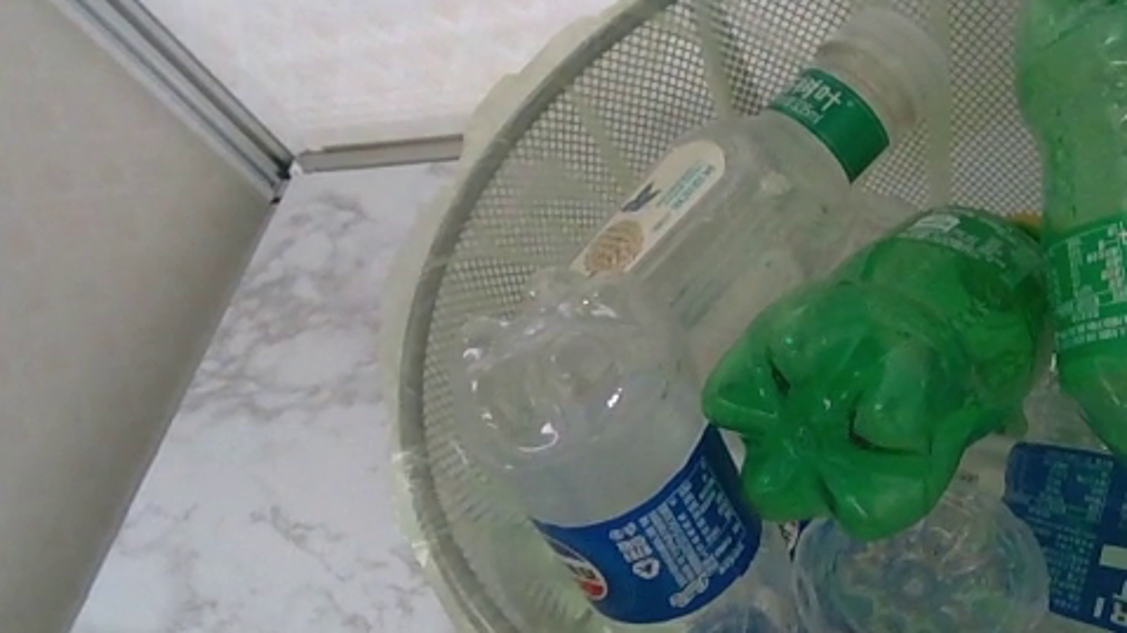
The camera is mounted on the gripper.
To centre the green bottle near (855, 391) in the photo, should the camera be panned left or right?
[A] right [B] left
[A] right
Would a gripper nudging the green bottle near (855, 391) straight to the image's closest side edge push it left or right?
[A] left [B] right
[B] right
